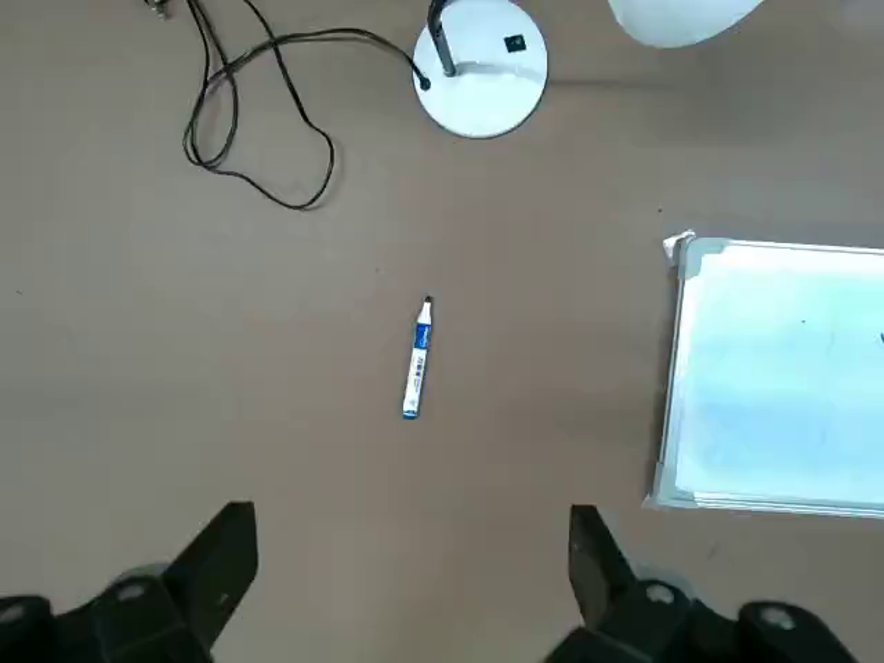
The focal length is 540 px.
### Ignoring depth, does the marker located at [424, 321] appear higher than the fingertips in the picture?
Yes.

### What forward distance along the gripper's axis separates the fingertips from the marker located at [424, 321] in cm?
The marker located at [424, 321]: 43.2 centimeters.

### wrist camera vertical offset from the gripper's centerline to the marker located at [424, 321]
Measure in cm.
Approximately 1.6 centimeters up.

